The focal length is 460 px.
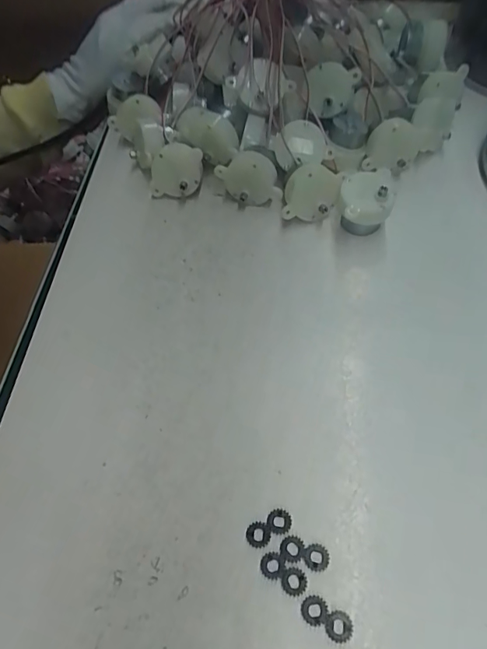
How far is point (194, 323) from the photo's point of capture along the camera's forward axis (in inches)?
10.14

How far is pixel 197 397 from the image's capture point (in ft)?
0.764

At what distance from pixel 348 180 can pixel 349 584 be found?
0.684 feet

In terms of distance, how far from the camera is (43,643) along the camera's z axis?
0.598ft

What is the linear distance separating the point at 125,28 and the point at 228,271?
0.751 feet

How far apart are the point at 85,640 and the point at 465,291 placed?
24.9 cm

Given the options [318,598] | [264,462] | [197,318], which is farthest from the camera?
[197,318]

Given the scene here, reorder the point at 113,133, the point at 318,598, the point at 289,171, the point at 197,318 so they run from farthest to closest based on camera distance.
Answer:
the point at 113,133
the point at 289,171
the point at 197,318
the point at 318,598

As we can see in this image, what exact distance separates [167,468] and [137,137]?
222 millimetres

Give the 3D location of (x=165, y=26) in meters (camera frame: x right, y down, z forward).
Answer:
(-0.060, -0.228, 0.350)

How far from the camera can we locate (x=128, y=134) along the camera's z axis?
0.325 m

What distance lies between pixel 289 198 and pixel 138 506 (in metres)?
0.188

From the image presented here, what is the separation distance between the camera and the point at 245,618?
0.182 metres

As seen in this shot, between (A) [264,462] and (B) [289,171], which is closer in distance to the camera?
(A) [264,462]

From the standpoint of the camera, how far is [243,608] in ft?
0.605

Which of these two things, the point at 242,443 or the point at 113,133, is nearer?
the point at 242,443

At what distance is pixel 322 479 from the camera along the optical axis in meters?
0.207

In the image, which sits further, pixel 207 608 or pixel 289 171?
pixel 289 171

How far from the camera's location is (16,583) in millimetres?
195

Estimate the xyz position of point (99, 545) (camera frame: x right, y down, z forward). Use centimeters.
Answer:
(-6.3, 9.6, 19.9)

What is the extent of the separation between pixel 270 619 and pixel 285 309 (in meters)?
0.147

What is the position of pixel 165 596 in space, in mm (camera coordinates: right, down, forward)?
(-32, 112, 188)

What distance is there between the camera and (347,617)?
17.8cm
